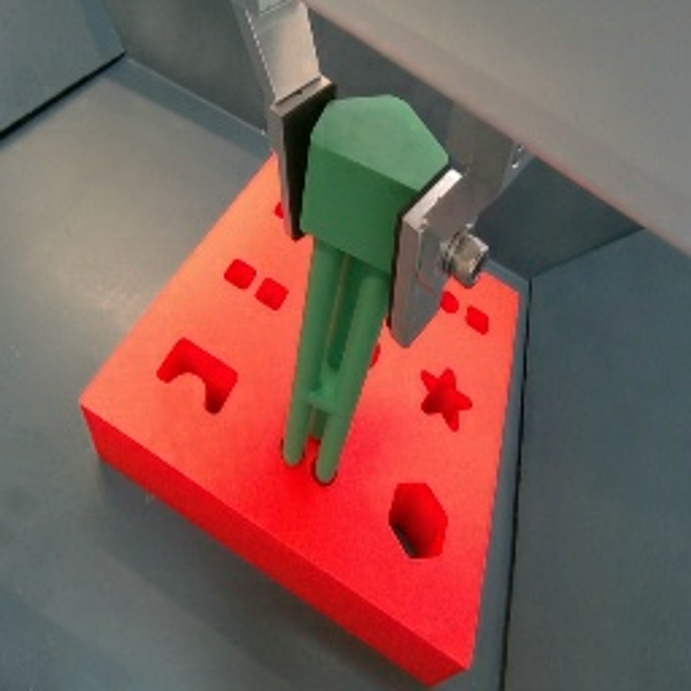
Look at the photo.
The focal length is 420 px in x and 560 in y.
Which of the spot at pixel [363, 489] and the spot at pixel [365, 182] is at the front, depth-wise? spot at pixel [365, 182]
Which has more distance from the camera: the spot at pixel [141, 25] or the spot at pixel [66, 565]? spot at pixel [141, 25]
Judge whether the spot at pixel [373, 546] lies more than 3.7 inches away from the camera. yes
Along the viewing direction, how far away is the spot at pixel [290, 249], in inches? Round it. 12
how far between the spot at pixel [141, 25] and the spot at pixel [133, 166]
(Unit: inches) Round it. 6
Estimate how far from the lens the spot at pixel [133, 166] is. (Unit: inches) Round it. 15
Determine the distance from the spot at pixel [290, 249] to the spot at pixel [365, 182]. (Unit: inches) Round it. 8
